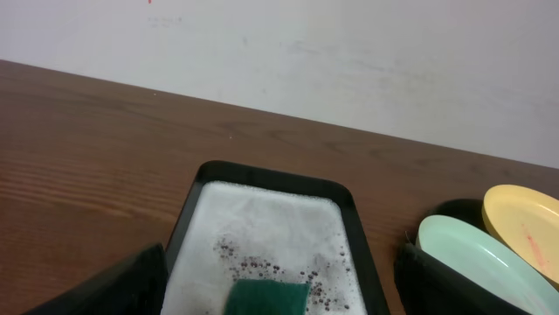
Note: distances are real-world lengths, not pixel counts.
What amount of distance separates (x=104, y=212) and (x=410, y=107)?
1.946ft

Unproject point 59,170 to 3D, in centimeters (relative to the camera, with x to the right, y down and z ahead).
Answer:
(-25.7, 1.4, 32.4)

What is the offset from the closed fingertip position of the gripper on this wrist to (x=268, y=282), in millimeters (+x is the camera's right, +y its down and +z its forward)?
(-11, 74, 150)

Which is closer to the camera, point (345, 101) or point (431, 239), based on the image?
point (431, 239)

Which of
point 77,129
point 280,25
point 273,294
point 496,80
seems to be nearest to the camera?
point 273,294

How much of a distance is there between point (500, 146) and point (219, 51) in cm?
69.5

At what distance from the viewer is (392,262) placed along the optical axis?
32.6cm

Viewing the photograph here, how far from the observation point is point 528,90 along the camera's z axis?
61.3cm

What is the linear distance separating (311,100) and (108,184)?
15.87 inches

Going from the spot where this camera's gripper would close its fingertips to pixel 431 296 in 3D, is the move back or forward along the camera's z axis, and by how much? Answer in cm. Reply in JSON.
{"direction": "back", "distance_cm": 2.1}

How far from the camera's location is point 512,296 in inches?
12.40

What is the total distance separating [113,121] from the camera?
433mm

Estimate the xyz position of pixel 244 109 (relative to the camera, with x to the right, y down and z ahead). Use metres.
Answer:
(-0.076, -0.098, 0.581)

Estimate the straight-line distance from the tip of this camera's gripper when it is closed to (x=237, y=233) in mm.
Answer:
207

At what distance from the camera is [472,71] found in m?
0.583

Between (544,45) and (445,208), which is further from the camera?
(544,45)

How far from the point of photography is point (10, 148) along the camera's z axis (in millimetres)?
335

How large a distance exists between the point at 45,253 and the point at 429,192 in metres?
0.514

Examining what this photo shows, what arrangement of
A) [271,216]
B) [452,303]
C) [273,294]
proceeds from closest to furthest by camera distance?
[452,303]
[273,294]
[271,216]

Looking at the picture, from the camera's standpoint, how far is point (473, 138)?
0.673m

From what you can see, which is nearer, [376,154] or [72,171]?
[72,171]

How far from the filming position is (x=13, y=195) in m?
0.282

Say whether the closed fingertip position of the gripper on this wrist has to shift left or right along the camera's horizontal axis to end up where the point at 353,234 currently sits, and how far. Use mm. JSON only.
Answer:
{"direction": "right", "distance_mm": 85}

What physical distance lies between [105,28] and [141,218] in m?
0.374

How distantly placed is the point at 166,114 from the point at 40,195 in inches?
9.27

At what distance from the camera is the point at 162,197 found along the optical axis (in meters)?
0.329

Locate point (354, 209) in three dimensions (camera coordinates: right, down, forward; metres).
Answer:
(0.090, 0.064, 0.355)
